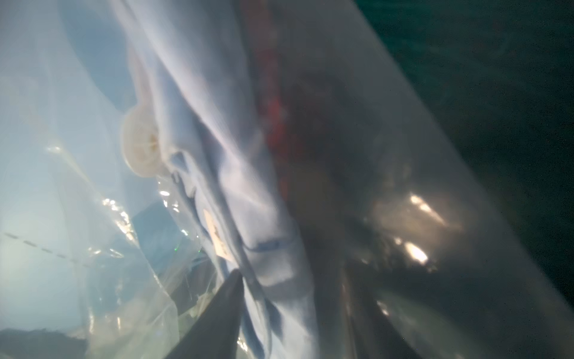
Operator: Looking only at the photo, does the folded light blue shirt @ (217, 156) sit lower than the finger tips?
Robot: no
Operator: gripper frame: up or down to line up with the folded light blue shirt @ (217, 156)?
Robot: up
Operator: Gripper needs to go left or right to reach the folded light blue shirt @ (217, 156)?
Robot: left
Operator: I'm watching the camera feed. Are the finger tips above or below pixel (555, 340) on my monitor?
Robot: above
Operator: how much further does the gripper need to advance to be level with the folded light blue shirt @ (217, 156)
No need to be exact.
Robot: approx. 0.01 metres
